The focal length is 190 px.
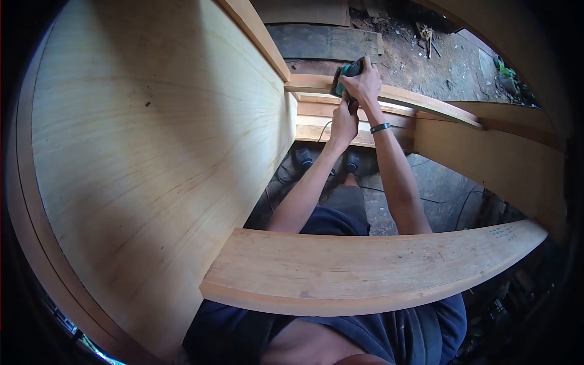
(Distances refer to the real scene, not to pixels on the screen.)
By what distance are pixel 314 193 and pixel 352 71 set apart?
320 millimetres

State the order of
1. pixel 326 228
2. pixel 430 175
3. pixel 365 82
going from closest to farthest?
pixel 365 82
pixel 326 228
pixel 430 175

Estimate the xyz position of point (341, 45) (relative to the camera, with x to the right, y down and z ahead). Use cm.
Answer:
(36.1, -100.7, 110.2)

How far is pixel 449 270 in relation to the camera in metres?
0.138

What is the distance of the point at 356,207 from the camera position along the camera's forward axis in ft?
2.364

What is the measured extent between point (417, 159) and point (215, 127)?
1.555m

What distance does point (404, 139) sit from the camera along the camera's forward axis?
122.7cm

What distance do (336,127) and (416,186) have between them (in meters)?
0.225

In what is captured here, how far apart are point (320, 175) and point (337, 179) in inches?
38.64

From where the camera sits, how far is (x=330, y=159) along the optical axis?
405 mm

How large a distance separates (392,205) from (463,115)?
0.621 meters

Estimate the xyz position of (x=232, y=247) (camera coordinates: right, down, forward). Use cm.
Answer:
(-6.8, 7.5, 19.2)

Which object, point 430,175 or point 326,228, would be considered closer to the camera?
point 326,228

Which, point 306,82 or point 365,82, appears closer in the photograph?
point 365,82

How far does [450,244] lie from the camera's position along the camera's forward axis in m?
0.182

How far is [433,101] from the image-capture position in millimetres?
526

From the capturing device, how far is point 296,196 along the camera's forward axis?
0.390 m

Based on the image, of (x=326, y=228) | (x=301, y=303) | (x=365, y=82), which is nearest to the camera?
(x=301, y=303)

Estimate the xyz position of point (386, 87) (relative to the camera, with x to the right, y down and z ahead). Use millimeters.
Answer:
(327, -322, 539)

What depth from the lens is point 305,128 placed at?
4.142 ft

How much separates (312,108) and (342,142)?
0.910 m

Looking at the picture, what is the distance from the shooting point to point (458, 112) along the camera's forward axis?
493mm
